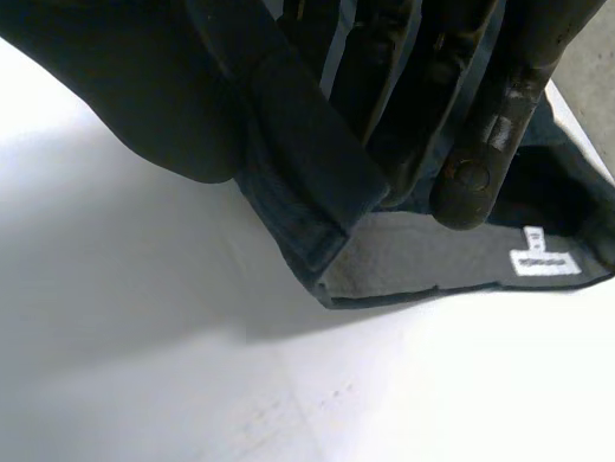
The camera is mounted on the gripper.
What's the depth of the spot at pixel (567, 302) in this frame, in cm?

Estimated at 41.6 centimetres.

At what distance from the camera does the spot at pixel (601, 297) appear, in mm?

Roughly 440 millimetres.

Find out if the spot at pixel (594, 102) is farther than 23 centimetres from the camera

yes

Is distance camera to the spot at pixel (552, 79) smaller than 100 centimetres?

yes

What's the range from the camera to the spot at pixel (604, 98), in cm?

It's 53.9 centimetres away.

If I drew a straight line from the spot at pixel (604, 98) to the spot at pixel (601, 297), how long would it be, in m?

They're about 0.253 metres apart.

